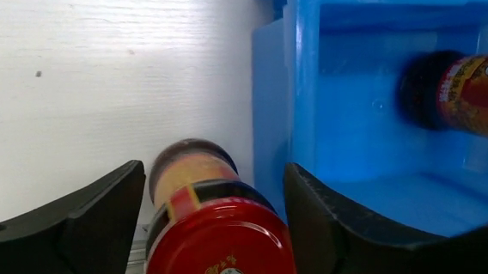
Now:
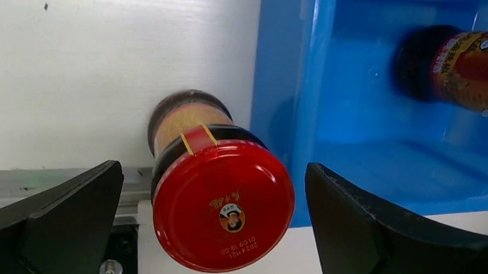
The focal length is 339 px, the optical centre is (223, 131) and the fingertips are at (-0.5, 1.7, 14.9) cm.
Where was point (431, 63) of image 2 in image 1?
[437, 92]
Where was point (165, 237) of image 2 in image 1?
out of view
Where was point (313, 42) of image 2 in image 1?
[299, 88]
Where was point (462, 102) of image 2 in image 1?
[476, 130]
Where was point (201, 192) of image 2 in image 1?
[195, 259]
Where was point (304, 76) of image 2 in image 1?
[294, 122]
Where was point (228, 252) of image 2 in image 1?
out of view
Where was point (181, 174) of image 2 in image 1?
[172, 241]
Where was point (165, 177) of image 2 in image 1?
[156, 244]
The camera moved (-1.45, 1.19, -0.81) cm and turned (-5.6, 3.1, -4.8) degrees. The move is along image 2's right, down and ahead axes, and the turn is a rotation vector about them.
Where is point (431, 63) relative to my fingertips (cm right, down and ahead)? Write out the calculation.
Same point in image 1: (437, 92)
Lens distortion: small
With the camera's turn undone = (437, 92) rotated by (5.6, -3.1, 4.8) degrees = (419, 77)
Disparity in y = 77 − 63 = 14 px
Pixels from centre = 77 − 131 = -54 px
Depth = (focal length × move down − pixels from centre × move ahead) / disparity = (339 × 1.19 − (-54) × (-0.81)) / 14 = (403.41 − 43.74) / 14 = 359.67 / 14 = 25.7 cm
Right of the camera ≈ 16.0 cm
Down from the camera ≈ -5.2 cm
Offset = (right, down, depth) − fingertips = (16.0, -5.2, 25.7) − (-0.5, 1.7, 14.9) = (16.5, -6.9, 10.8) cm
Is that point where the fingertips would close? no
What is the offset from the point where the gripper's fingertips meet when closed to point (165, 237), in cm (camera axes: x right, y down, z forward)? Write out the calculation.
Same point in image 1: out of view, so can't triangulate
Depth by eye ≈ 14.7 cm
Right of the camera = (x − centre x) × depth / focal length = (165 − 223) × 14.7 / 339 = -2.5 cm
Down from the camera = (y − centre y) × depth / focal length = (237 − 131) × 14.7 / 339 = 4.6 cm
Offset = (right, down, depth) − fingertips = (-2.5, 4.6, 14.7) − (-0.5, 1.7, 14.9) = (-2.0, 2.9, -0.2) cm
Is that point where the fingertips would close? maybe
